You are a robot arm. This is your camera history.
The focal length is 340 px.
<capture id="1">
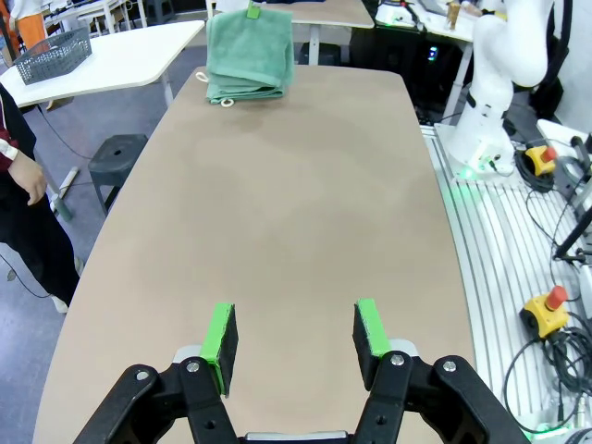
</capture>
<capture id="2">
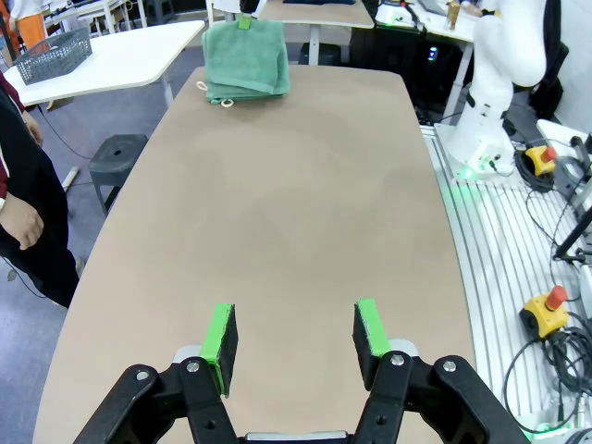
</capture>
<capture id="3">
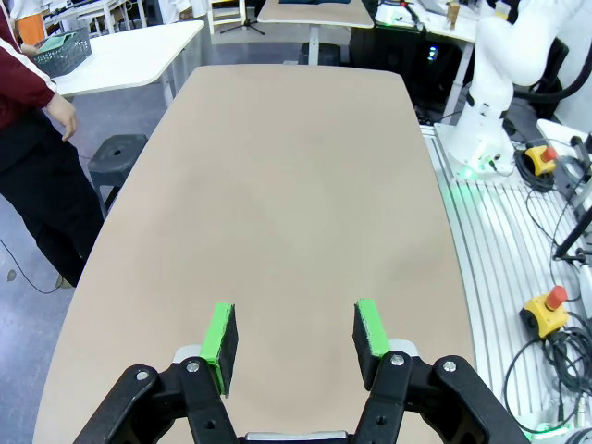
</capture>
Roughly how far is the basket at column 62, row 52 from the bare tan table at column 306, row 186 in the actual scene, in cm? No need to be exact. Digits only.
111
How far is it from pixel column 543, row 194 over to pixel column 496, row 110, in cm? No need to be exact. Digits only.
31
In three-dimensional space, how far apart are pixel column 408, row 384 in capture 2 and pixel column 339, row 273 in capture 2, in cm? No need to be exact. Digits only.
39
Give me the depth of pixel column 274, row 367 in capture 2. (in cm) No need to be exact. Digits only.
39
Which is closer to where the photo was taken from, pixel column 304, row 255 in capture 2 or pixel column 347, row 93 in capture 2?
pixel column 304, row 255 in capture 2
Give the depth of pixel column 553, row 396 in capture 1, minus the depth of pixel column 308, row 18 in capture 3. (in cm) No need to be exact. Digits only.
-101
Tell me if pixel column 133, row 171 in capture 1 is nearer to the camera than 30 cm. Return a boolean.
false
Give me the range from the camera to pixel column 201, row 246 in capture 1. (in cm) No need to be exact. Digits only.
50
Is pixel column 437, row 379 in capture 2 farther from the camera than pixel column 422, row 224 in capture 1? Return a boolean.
false
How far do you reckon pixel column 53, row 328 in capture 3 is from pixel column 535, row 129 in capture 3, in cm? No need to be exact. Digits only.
370
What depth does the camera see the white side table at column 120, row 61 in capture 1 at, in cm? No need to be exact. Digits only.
99
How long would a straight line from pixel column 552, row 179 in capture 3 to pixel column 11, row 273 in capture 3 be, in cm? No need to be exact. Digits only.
249
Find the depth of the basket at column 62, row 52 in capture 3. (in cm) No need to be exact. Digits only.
91
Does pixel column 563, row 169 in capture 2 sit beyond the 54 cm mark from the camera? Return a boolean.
true
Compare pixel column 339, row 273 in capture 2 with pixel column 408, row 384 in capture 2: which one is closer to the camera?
pixel column 408, row 384 in capture 2
